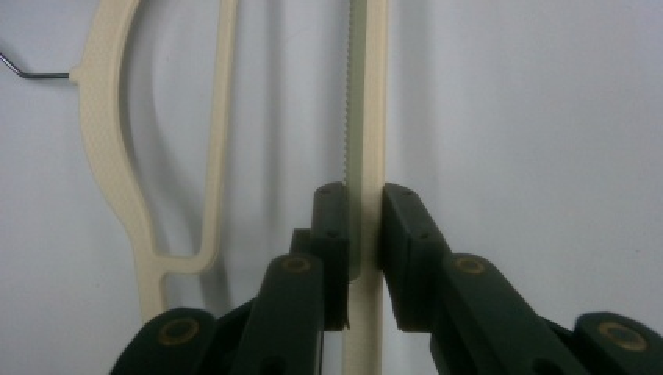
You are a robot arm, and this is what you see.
**Which is closest to the camera between pixel column 446, row 252 and pixel column 260, row 24? Return JSON.**
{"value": "pixel column 446, row 252"}

**Which is closest to the camera between pixel column 518, row 333 and pixel column 609, row 97? Return JSON.**
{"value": "pixel column 518, row 333"}

**Tell me the distance between the camera and pixel column 60, row 21. I need it in cm. Return JSON.**
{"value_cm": 15.1}

**Please tell me the depth of pixel column 32, row 246 as seen from the camera. I need it in cm. Return JSON.**
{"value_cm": 15.1}

**How far away from the viewer does pixel column 60, row 96 sit, in cm? Return JSON.**
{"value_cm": 15.1}

**Distance from pixel column 60, row 21 to pixel column 609, row 97, in cm? Return JSON.**
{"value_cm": 23.6}

